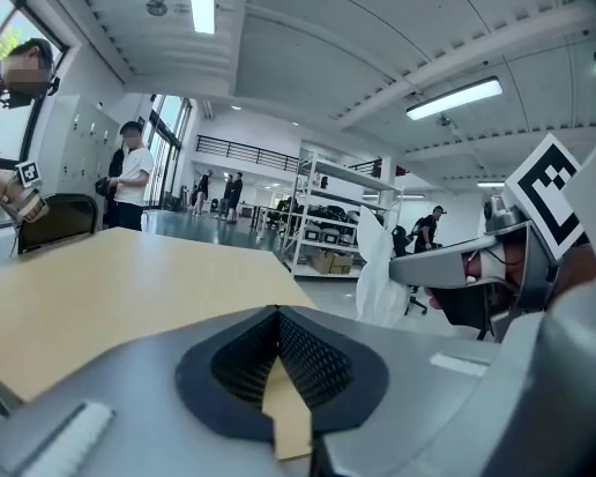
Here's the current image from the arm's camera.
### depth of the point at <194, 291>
It's about 0.44m away.

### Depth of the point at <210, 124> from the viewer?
It's 3.93m away.

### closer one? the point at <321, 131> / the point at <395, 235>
Should be the point at <395, 235>.

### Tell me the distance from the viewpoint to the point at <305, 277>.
2.73m from the camera.

